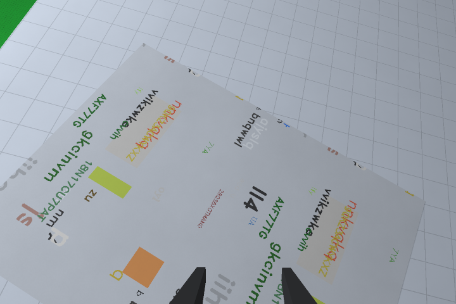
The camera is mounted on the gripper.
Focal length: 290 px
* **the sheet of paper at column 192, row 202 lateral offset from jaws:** 1.6 in to the left
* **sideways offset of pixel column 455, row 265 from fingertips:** 6.8 in to the right
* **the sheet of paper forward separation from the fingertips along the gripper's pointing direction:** 3.5 in
